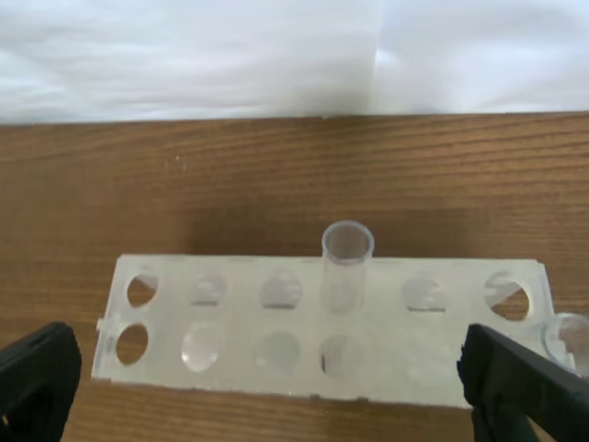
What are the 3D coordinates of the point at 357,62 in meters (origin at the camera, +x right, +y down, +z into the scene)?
(0.041, -0.104, 0.266)

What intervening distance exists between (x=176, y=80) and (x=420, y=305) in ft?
0.772

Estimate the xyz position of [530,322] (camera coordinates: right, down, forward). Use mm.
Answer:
(88, 38, 154)

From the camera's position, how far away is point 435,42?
0.250m

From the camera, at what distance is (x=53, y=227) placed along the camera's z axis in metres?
0.298

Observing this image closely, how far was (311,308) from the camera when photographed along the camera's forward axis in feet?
0.537

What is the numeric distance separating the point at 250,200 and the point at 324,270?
5.35 inches

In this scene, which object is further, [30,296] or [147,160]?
[147,160]

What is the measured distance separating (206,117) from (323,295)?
21.5 centimetres

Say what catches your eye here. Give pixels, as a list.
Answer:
- clear plastic rack (325, 332)

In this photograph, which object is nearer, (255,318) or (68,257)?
(255,318)

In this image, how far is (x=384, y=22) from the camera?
0.785 feet

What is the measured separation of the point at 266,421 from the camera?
22.8 centimetres

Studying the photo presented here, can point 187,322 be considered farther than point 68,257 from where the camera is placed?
No

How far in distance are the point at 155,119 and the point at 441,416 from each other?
0.297 meters

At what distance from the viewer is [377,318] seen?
0.522 ft

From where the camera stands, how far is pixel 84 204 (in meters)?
0.304

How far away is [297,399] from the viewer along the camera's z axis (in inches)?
9.08
